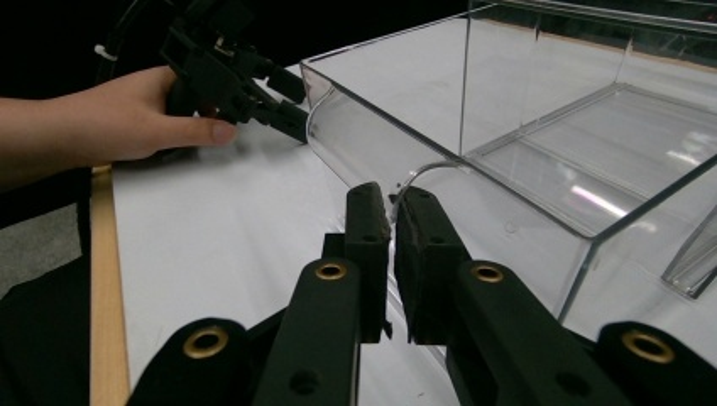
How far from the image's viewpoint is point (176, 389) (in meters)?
0.050

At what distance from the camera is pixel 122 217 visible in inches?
10.67

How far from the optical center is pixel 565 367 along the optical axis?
0.165 ft

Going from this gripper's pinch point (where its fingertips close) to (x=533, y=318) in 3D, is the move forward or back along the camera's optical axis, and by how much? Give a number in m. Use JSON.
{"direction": "back", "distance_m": 0.053}

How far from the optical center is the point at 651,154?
25.1cm

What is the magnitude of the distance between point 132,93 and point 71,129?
5.0cm

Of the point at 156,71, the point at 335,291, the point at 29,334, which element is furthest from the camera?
the point at 156,71

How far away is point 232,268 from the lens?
0.219 meters

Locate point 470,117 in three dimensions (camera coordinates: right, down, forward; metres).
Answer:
(0.077, -0.058, 0.250)

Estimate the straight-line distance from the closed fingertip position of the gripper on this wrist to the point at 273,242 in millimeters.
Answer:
136

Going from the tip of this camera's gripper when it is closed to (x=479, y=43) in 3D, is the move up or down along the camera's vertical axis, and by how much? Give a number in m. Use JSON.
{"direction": "up", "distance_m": 0.101}

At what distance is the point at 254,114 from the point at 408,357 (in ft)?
0.654

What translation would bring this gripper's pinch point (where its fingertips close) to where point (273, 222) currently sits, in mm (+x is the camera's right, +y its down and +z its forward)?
(-66, 7, 135)

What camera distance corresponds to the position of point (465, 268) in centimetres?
7.4

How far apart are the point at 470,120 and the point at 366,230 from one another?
195mm

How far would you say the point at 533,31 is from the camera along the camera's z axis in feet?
0.661

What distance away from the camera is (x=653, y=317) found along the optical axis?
6.49 inches

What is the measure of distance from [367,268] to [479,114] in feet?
0.661

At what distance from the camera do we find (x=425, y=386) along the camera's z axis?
0.510 ft

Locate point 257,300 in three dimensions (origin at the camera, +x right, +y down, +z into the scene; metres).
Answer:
(-0.054, 0.053, 0.199)

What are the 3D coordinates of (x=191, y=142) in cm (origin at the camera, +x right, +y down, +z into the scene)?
(-13.3, -4.8, 29.3)

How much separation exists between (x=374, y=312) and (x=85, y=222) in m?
0.412

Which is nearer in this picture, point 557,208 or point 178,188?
point 557,208

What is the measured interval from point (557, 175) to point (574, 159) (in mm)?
22

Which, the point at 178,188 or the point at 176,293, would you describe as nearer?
the point at 176,293

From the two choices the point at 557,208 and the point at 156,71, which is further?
the point at 156,71

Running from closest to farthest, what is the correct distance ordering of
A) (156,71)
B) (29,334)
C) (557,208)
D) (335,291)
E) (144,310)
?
1. (335,291)
2. (144,310)
3. (557,208)
4. (29,334)
5. (156,71)
